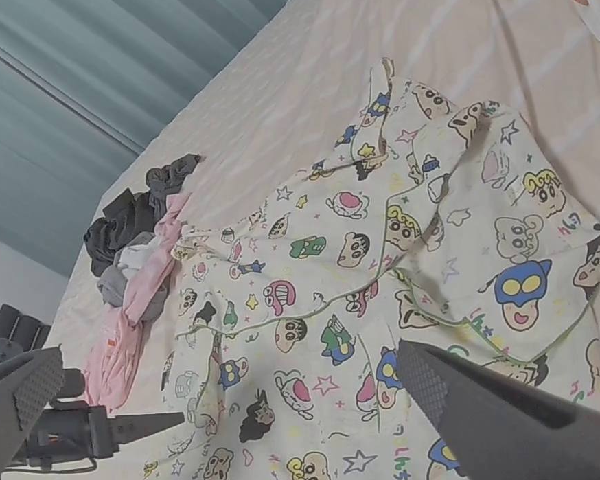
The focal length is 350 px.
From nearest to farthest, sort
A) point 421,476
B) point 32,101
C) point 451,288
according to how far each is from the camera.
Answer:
point 421,476 < point 451,288 < point 32,101

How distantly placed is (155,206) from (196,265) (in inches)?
13.64

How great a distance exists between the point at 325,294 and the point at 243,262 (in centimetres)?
18.3

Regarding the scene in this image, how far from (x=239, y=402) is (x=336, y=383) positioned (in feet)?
0.457

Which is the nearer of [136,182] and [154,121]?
[136,182]

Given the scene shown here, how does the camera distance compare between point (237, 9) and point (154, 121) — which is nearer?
point (237, 9)

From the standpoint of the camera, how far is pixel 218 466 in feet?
1.262

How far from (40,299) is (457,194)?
120.25 inches

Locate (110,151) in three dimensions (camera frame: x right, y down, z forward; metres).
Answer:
(-1.075, -0.486, 1.785)

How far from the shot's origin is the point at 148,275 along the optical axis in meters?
0.665

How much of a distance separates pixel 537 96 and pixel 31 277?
3194mm

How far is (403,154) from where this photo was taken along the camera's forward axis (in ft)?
1.325

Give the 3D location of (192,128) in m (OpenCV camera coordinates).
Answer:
(-0.366, -0.384, 1.147)

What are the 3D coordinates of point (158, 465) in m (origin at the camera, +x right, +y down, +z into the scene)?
(-0.184, 0.330, 0.448)

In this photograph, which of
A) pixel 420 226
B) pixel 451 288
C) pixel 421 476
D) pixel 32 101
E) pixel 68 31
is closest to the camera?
pixel 421 476

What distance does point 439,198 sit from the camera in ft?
1.150

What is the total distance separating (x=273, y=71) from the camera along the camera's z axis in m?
0.883

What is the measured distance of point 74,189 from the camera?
1.966 meters

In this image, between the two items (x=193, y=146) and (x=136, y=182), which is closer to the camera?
(x=193, y=146)

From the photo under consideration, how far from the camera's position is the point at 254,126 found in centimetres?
79.3

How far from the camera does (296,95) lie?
2.290ft

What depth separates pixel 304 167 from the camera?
0.558 metres

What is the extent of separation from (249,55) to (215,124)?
0.328 meters
